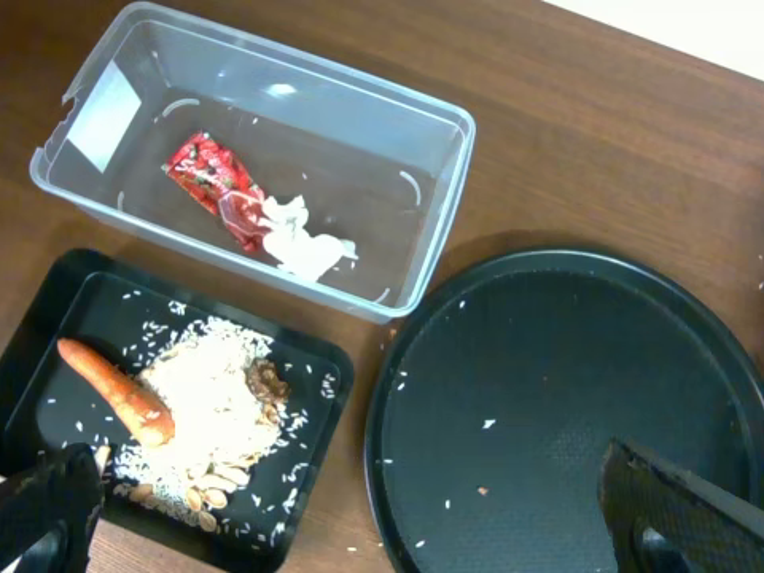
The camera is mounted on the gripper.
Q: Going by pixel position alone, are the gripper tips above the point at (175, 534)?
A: Yes.
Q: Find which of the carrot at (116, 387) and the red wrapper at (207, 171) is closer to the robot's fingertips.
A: The carrot is the nearer one.
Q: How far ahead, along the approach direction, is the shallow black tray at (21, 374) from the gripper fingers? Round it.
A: Something like 0.28 metres.
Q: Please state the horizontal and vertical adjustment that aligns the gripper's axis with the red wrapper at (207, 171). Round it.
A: To center the red wrapper at (207, 171) on the tool axis, the gripper moves 0.14 metres to the left and 0.04 metres down.
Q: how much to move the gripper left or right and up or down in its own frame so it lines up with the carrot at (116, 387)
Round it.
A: Aligning the claw with the carrot at (116, 387) in the gripper's own frame takes 0.20 metres to the left and 0.19 metres down.
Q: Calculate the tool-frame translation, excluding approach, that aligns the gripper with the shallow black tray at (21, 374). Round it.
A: It's 0.28 metres to the left and 0.18 metres down.
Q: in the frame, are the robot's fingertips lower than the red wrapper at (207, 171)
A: Yes.
